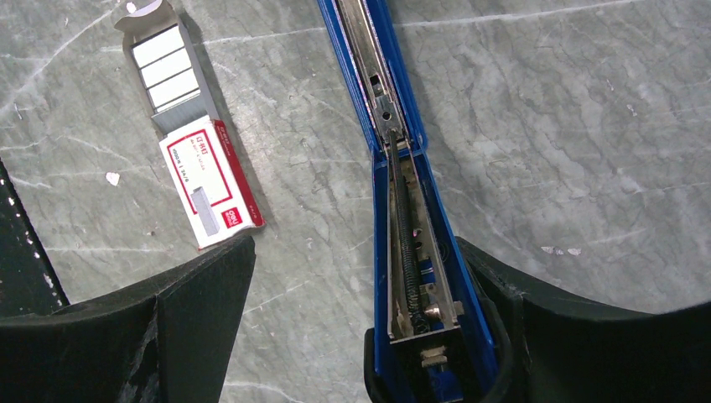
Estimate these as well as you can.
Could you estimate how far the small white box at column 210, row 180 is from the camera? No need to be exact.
207 millimetres.
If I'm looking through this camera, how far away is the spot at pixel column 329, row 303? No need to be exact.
223 millimetres.
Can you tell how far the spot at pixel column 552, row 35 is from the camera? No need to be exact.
191 millimetres.
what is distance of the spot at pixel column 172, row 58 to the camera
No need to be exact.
216 millimetres.
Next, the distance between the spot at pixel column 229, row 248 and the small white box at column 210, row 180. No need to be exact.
96 millimetres.
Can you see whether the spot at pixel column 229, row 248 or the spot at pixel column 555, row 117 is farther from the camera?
The spot at pixel column 555, row 117.
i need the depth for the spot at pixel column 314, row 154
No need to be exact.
216 millimetres.
